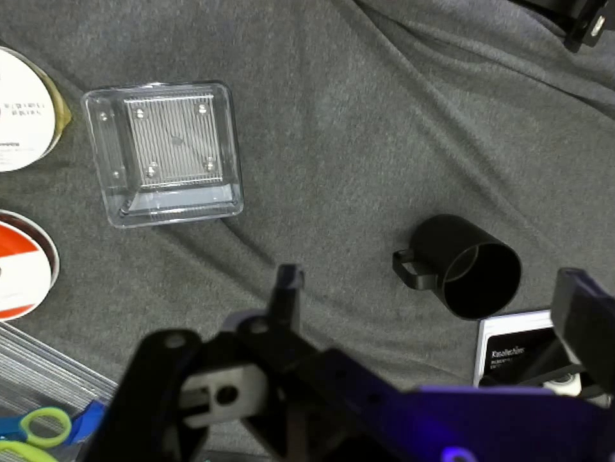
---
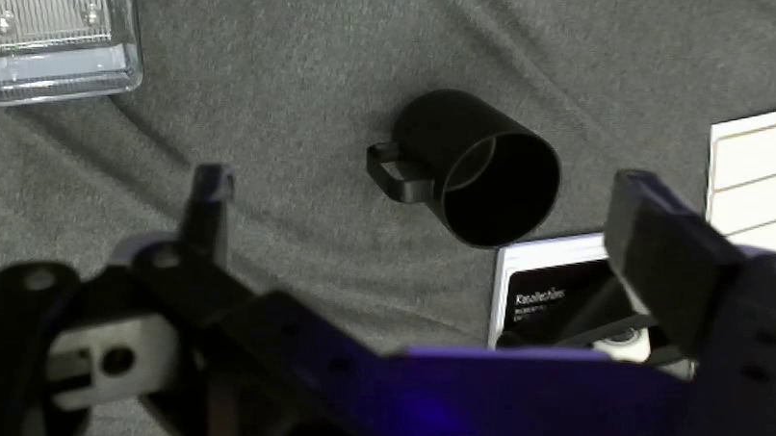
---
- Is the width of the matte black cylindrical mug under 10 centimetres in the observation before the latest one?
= Yes.
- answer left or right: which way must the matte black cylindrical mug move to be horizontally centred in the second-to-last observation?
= left
